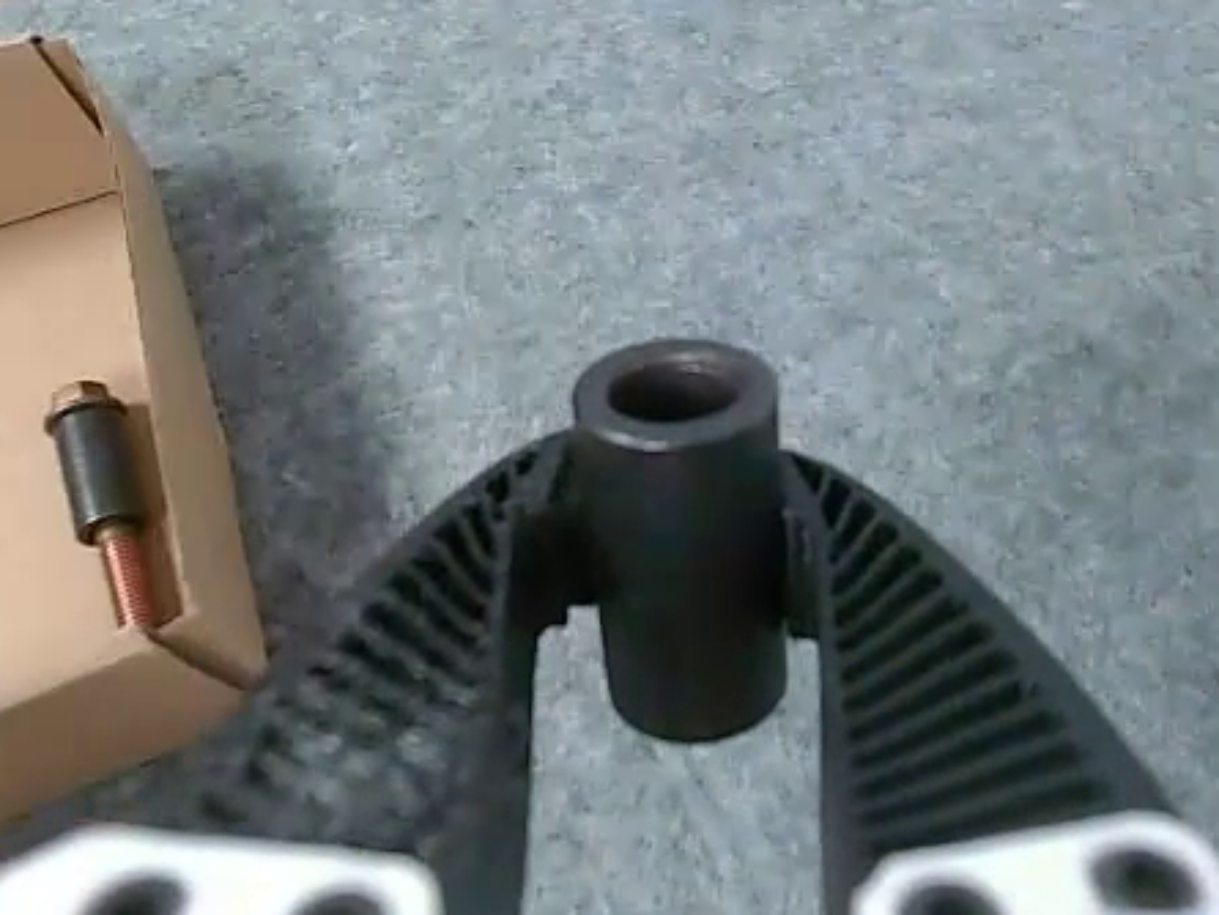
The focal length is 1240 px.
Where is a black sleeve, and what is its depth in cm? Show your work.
Pixel: (680, 606)
Opposite edges: (668, 339), (694, 741)
Span in pixels = √((694 − 668)² + (741 − 339)²) = 403 px
Real span ≈ 4.3 cm
Distance from the camera = focal length × real span ÷ span in pixels = 1240 × 4.3 ÷ 403 = 13.2 cm
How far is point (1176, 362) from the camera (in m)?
0.339
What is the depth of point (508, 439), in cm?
33.9
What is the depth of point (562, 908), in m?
0.282
